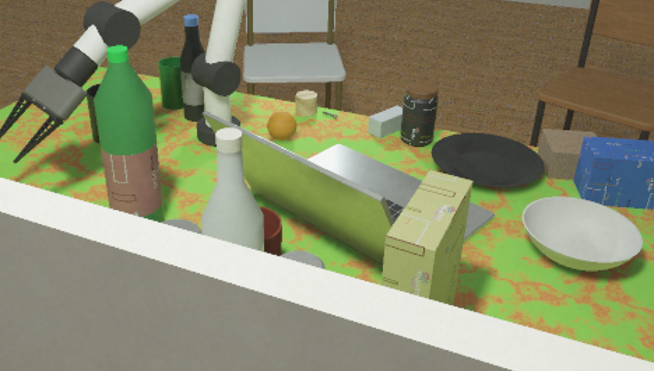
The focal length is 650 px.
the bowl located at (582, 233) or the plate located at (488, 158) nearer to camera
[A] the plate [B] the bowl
B
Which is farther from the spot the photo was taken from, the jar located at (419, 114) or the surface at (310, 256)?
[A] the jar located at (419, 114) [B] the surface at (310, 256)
A
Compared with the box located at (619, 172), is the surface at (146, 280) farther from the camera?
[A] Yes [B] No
B
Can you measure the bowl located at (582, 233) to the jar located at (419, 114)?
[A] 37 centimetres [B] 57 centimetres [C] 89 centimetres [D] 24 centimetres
A
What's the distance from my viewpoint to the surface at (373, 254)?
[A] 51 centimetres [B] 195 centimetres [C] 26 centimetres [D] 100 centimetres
D
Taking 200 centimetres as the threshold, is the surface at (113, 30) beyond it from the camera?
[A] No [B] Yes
A
